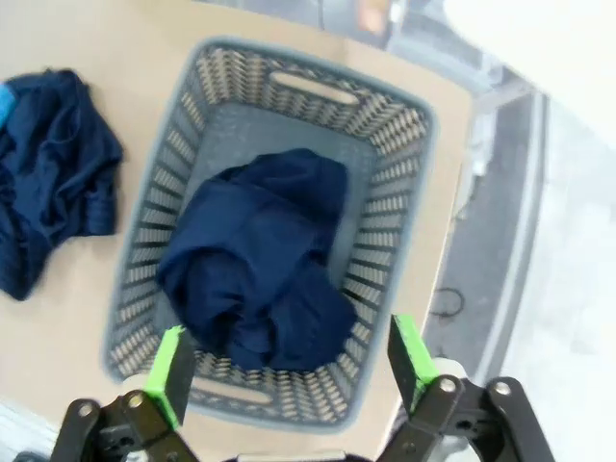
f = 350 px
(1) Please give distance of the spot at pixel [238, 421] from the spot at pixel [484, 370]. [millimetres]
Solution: Roughly 1507 millimetres.
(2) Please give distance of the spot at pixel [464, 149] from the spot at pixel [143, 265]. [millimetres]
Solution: Roughly 406 millimetres.
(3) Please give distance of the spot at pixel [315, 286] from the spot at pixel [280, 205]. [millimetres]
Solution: Roughly 74 millimetres.
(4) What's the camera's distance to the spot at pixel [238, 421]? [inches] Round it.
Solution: Roughly 10 inches.
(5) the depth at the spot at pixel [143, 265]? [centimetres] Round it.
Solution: Roughly 29 centimetres.
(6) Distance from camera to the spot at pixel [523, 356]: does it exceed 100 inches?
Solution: No.
